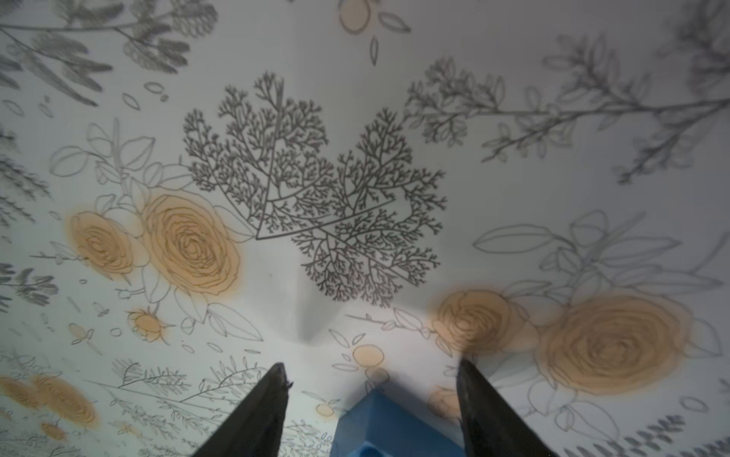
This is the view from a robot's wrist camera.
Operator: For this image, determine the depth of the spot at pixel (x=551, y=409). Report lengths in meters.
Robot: 0.095 m
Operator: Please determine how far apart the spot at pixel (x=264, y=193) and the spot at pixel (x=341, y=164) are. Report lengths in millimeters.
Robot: 28 mm
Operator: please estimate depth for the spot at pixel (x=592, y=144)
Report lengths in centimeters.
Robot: 6.1 cm
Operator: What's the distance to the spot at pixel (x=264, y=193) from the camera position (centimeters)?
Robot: 8.1 cm
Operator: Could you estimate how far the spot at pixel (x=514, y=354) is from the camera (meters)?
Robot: 0.089 m
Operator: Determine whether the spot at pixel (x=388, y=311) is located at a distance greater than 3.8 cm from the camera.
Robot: yep
